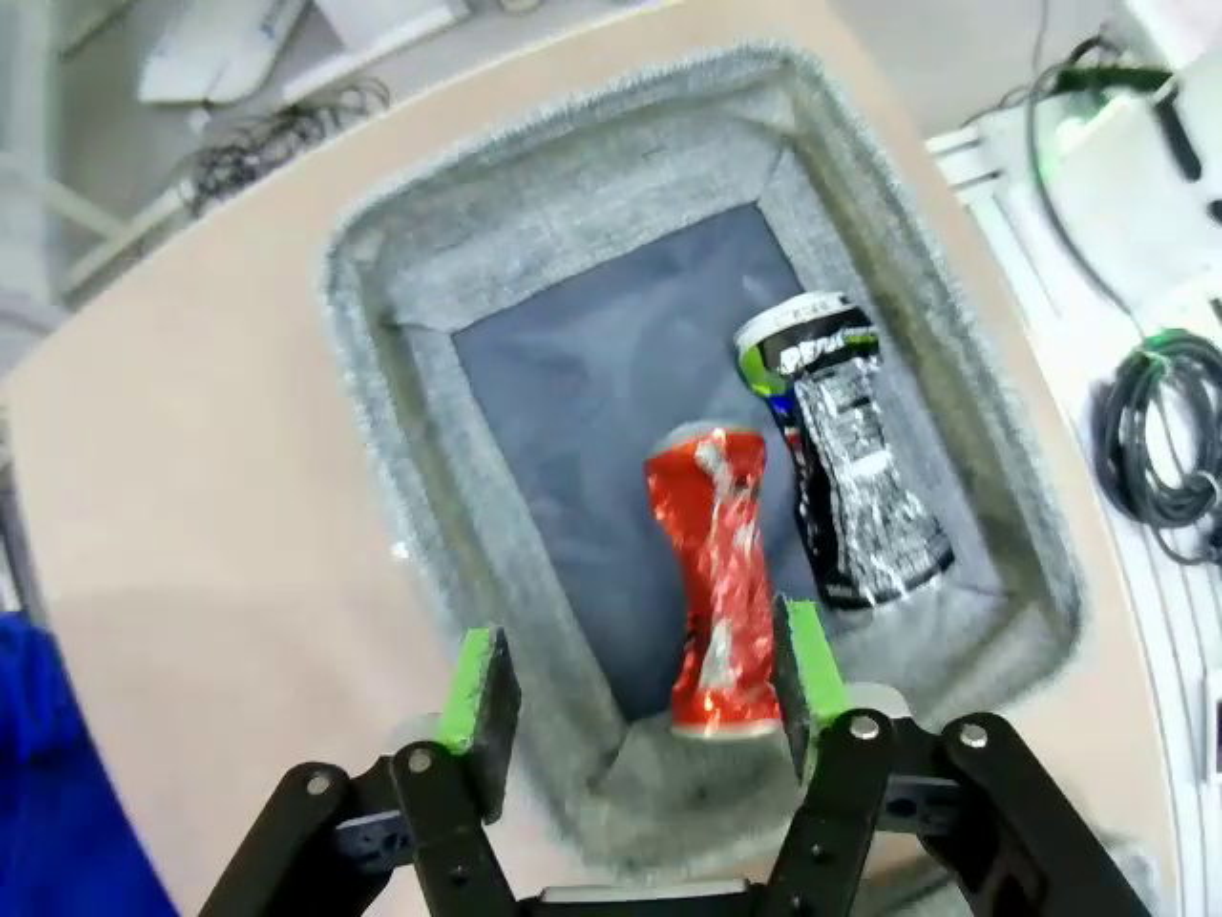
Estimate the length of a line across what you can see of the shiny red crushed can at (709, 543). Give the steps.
Actual size ≈ 12.1 cm
Opposite edges: (703, 426), (721, 738)
Size in pixels = sqrt((721 - 703)^2 + (738 - 426)^2) = 313 px
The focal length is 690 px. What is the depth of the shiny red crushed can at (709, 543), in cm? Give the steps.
Depth = focal length * actual size / size in pixels = 690 * 12.1 / 313 = 26.7 cm
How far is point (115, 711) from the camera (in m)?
0.334
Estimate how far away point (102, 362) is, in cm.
35.1
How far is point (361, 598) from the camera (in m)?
0.325
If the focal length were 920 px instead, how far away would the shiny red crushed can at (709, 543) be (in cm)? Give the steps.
Depth = focal length * actual size / size in pixels = 920 * 12.1 / 313 = 35.6 cm
